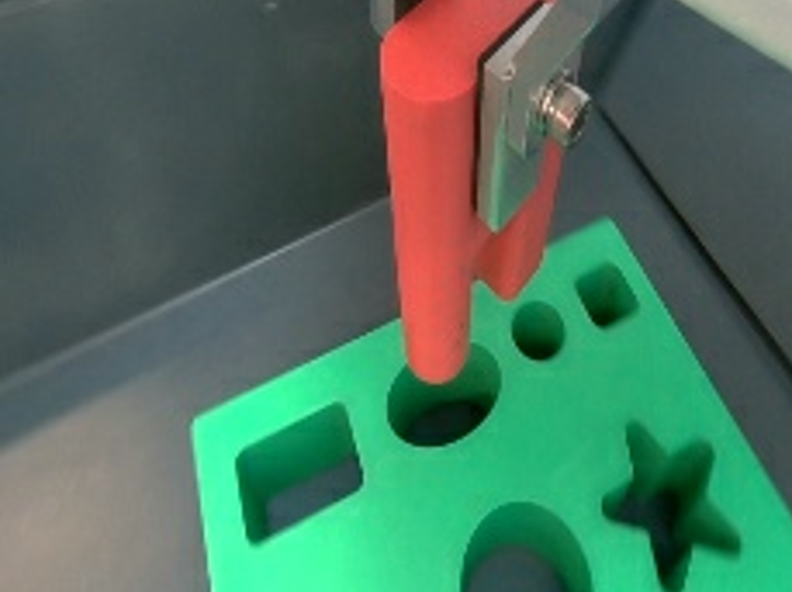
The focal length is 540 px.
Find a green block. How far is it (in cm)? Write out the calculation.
Position in the image: (582, 431)
Endpoints: (198, 465), (759, 465)
Size in pixels = 759 - 198 = 561 px
Physical size ~ 24.8 cm
Distance = focal length * physical size / size in pixels = 540 * 24.8 / 561 = 23.9 cm
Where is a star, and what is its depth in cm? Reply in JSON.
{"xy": [665, 496], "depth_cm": 27.5}
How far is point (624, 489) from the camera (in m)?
0.237
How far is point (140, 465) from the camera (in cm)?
29.4
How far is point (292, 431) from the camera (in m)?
0.254
